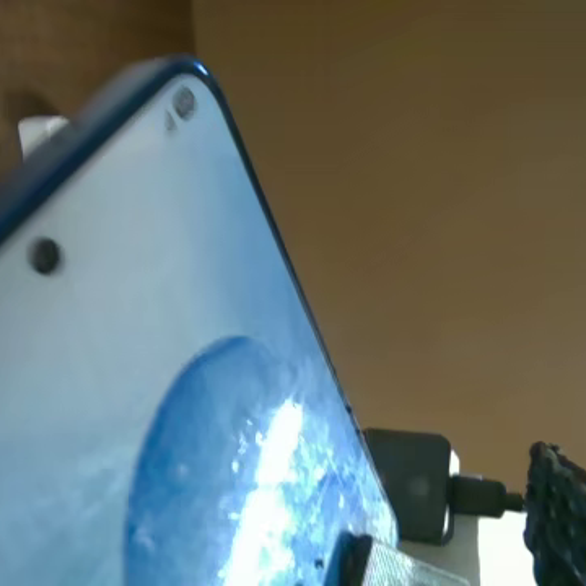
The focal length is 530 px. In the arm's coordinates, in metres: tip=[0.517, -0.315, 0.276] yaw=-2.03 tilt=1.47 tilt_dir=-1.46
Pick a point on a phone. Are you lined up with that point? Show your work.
Phone: at (126, 415)
Going straight down, the gripper lands at: (287, 479)
Gap right in the image ≈ -0.039 m
Gap up in the image ≈ 0.016 m
Image right, in the arm's axes = (cos(yaw), sin(yaw)) = (cos(-2.03), sin(-2.03)) = (-0.443, -0.896)
Image up, in the arm's axes = (-sin(yaw), cos(yaw)) = (0.896, -0.443)
Move = gap right × image right + gap up × image up = -0.039 × (-0.443, -0.896) + 0.016 × (0.896, -0.443) = (0.032, 0.028) m
New position = tip + move = (0.517, -0.315) + (0.032, 0.028) = (0.549, -0.287) m
Length of the move = √(0.032² + 0.028²) = 0.043 m
Lined up (within 0.02 m)? 0.043 ≥ 0.02, so no
